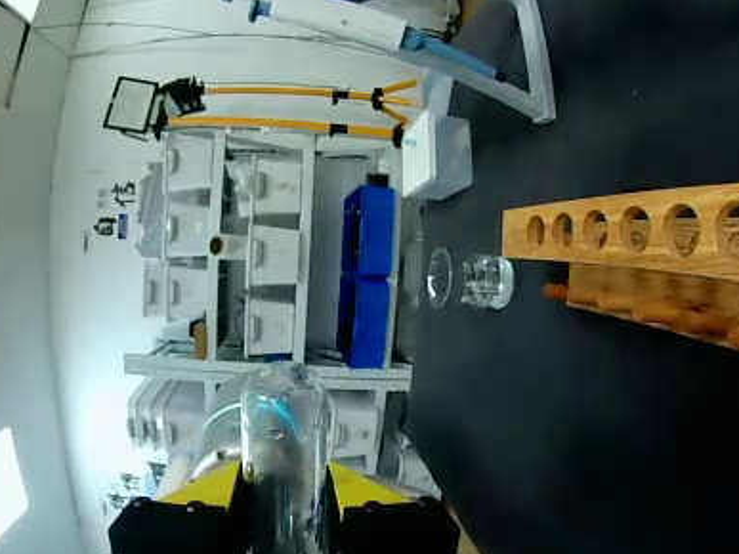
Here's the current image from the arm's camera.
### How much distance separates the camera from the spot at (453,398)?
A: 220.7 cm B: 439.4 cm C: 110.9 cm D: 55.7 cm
D: 55.7 cm

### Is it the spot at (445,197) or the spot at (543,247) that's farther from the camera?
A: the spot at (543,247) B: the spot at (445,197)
B: the spot at (445,197)

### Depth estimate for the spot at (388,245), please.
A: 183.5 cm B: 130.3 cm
A: 183.5 cm

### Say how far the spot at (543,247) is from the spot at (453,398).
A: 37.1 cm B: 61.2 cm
A: 37.1 cm

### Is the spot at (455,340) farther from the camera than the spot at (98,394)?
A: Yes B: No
B: No

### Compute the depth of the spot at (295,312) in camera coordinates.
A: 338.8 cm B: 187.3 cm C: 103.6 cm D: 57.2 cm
B: 187.3 cm

